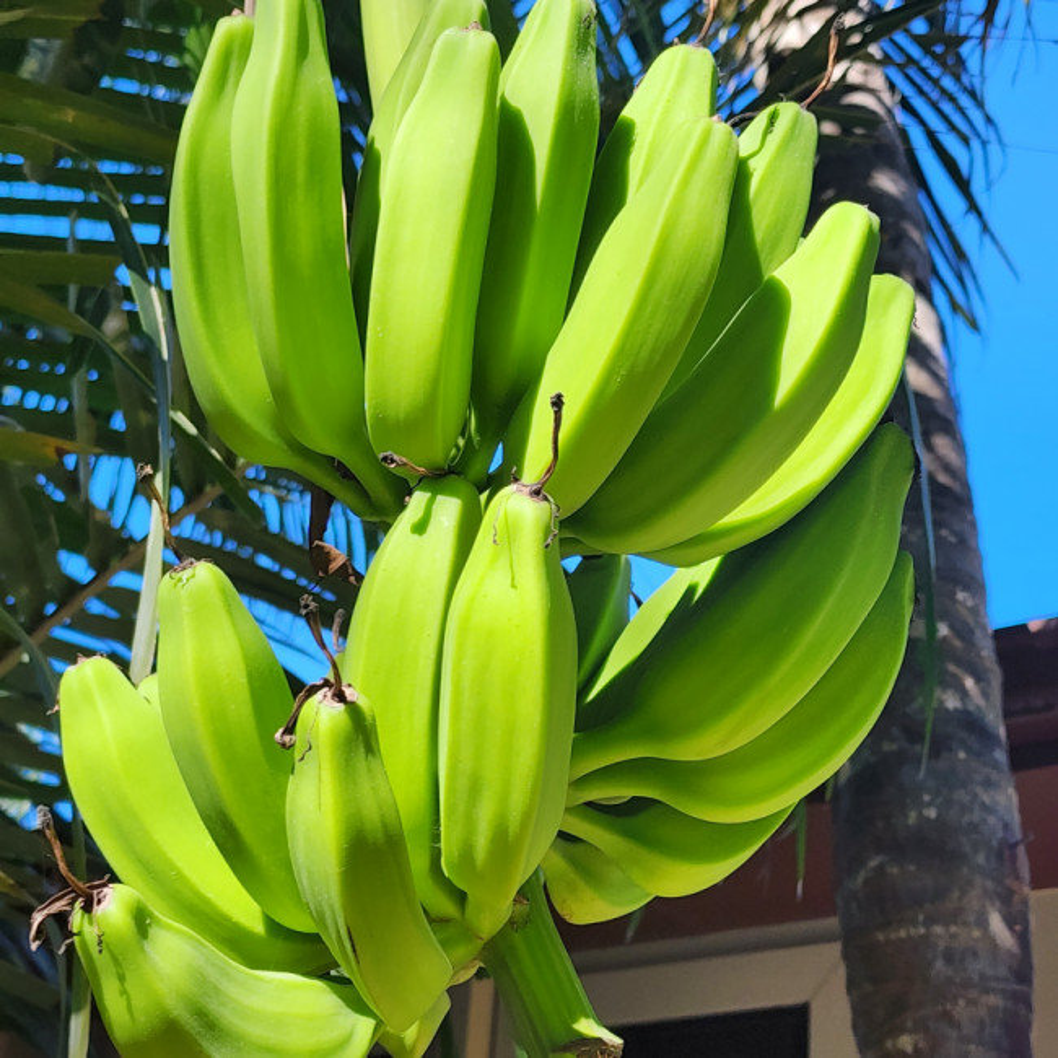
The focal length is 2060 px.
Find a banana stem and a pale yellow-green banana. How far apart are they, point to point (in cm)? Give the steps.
Banana stem: at (544, 987), depth ≈ 72.7 cm
Pale yellow-green banana: at (223, 279), depth ≈ 79.5 cm
Gap across the image ≈ 28.6 cm
Depth gap = 79.5 - 72.7 = 6.8 cm
Distance = √(gap across the image² + depth gap²) = √(28.6² + 6.8²) = 29.4 cm
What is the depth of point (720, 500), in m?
0.757
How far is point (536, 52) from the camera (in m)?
0.815
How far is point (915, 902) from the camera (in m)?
0.950
